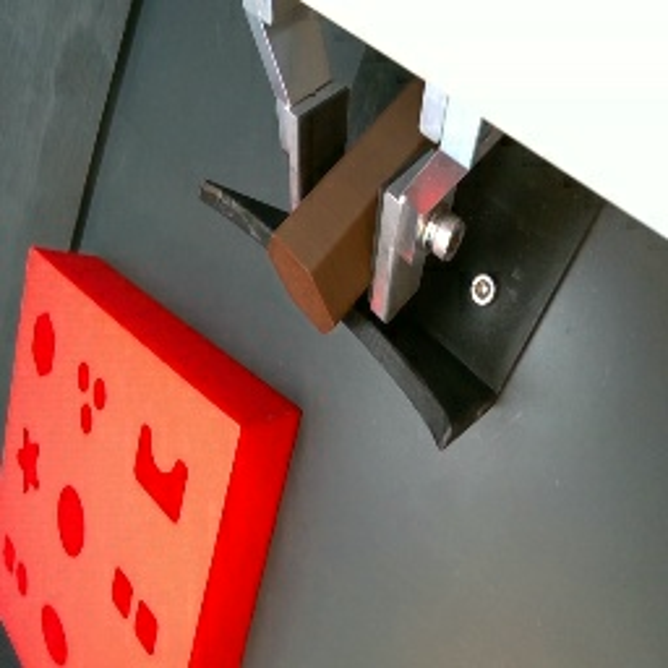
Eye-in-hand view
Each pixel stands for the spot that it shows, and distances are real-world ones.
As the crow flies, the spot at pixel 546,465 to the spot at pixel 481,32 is 13.9 centimeters.
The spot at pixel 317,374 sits 22.5 centimeters from the camera.
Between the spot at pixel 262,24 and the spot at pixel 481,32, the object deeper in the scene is the spot at pixel 262,24.
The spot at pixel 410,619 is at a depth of 19.6 centimeters.
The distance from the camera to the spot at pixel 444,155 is 11.3 centimeters.
